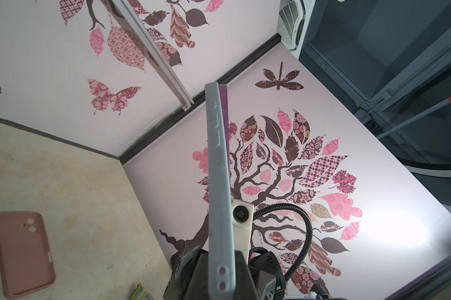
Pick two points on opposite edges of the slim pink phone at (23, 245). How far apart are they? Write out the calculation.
Actual span ~ 15.2 cm
Edge pixels: (18, 211), (31, 292)
Apparent span = sqrt((31 - 18)**2 + (292 - 211)**2) = 82 px
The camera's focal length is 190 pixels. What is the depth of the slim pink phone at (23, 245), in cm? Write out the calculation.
Distance = focal length * actual span / apparent span = 190 * 15.2 / 82 = 35.2 cm
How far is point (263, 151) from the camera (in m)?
0.818
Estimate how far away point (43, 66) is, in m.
0.483
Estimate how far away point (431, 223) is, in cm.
64.9
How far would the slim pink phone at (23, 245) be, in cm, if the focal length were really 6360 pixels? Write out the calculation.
Distance = focal length * actual span / apparent span = 6360 * 15.2 / 82 = 1178.9 cm
